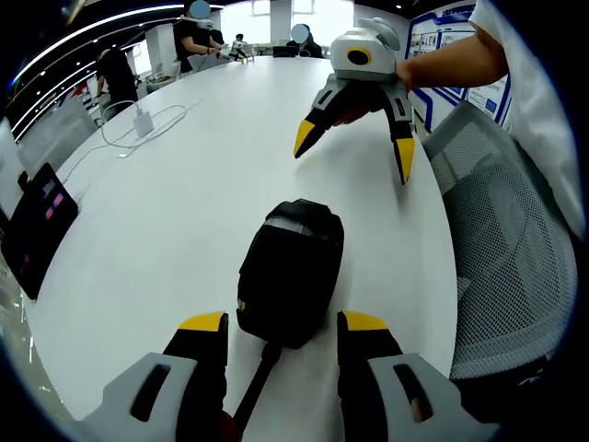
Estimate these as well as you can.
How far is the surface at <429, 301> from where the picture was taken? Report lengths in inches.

5.7 inches.

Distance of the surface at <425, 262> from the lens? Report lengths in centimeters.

17.0 centimeters.

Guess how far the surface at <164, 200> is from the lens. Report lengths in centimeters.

21.3 centimeters.

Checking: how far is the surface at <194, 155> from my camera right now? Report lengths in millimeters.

269 millimeters.

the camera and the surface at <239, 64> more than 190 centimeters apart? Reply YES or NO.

NO.

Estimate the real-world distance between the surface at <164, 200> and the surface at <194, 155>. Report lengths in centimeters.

9.7 centimeters.

